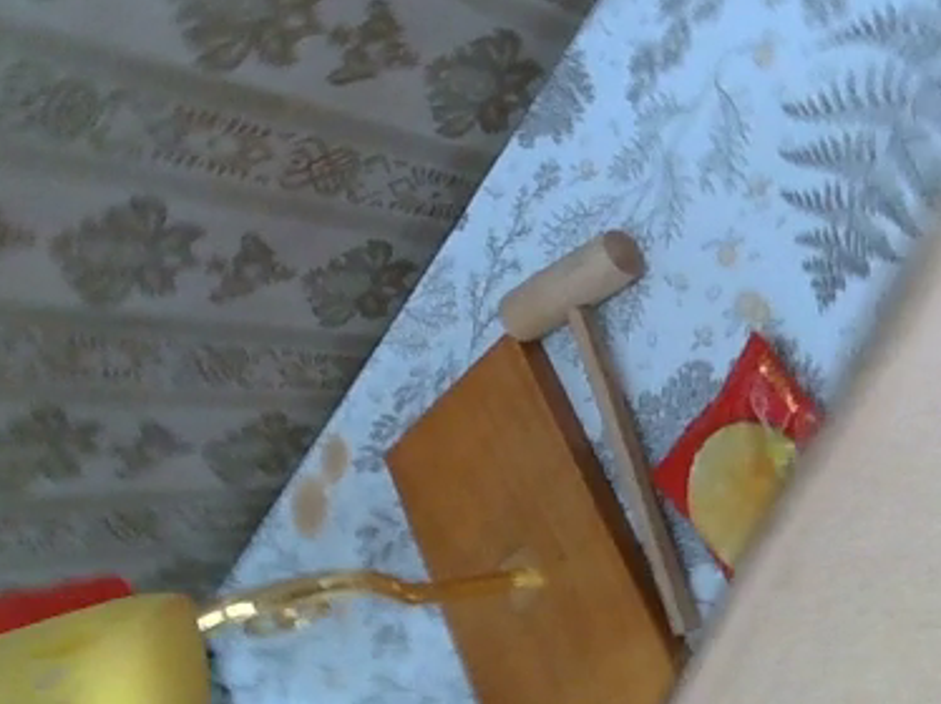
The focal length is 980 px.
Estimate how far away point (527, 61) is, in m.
0.526
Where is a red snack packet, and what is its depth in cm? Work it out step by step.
Pixel: (723, 471)
Endpoints: (691, 521), (792, 380)
Apparent span = sqrt((792 - 691)**2 + (521 - 380)**2) = 173 px
Actual span ~ 7.3 cm
Depth = focal length * actual span / apparent span = 980 * 7.3 / 173 = 41.4 cm
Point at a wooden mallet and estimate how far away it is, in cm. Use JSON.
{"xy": [562, 295], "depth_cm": 46.2}
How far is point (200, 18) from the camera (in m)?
0.415
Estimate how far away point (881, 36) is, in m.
0.395
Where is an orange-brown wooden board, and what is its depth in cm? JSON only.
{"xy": [572, 660], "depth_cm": 44.4}
